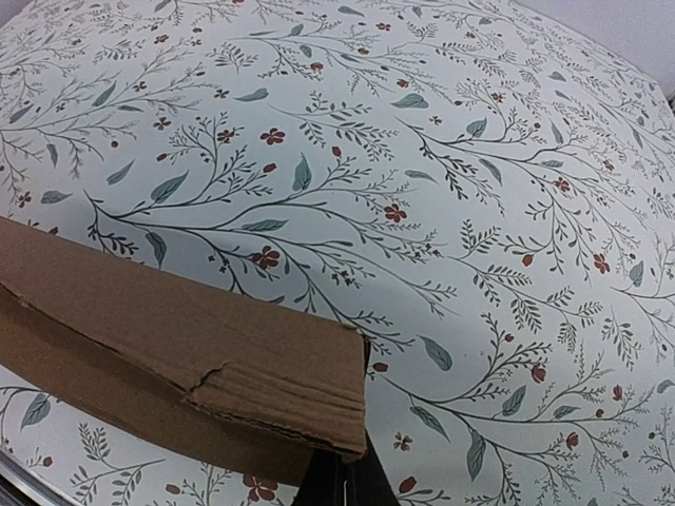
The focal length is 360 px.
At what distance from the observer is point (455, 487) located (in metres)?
0.167

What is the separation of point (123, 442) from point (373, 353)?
154 millimetres

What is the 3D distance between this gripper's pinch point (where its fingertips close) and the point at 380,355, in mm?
106

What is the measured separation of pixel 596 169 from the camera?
285 millimetres

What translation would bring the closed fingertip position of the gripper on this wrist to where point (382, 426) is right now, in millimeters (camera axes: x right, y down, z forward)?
(22, 43, 87)

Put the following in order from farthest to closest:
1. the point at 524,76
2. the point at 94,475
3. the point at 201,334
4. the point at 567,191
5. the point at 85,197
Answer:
the point at 524,76
the point at 567,191
the point at 85,197
the point at 94,475
the point at 201,334

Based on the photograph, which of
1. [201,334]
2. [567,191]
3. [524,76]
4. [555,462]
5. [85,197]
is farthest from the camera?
[524,76]

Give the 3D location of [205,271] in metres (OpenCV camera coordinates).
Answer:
(-0.080, 0.012, 0.206)

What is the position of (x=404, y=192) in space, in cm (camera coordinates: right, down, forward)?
(4.5, -4.0, 24.3)

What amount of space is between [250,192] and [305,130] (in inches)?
2.64

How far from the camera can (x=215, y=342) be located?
91mm

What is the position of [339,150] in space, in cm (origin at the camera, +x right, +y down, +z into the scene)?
(0.0, -7.3, 25.3)

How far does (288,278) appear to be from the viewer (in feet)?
0.687

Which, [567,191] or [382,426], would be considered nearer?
[382,426]

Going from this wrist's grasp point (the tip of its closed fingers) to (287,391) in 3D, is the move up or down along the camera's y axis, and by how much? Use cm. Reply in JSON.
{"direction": "up", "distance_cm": 1.9}

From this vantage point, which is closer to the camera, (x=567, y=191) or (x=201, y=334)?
(x=201, y=334)

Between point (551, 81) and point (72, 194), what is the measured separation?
0.487 meters

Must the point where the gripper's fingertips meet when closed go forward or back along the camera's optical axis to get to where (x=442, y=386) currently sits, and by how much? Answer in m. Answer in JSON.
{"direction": "forward", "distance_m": 0.099}

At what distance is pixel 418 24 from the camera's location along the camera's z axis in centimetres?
34.5

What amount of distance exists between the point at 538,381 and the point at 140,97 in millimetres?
377

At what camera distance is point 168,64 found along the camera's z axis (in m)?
0.281

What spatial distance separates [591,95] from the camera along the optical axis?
342 mm

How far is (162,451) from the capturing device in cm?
15.9

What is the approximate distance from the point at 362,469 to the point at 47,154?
0.327 meters

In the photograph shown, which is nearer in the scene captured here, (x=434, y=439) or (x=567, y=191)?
(x=434, y=439)

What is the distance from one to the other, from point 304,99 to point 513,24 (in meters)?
0.345

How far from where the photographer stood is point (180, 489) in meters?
0.152
